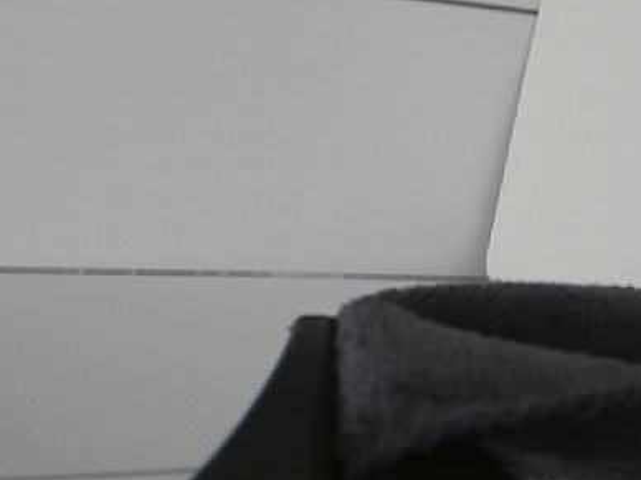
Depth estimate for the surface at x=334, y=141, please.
Around 1103 mm.

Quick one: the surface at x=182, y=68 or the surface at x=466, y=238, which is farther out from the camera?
The surface at x=466, y=238 is farther.

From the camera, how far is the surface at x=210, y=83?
Depth: 1030 mm.

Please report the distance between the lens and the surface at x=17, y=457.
Its depth is about 1170 mm.

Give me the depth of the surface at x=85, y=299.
Maybe 1098 mm.

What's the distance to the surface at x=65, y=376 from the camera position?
Close to 1136 mm.

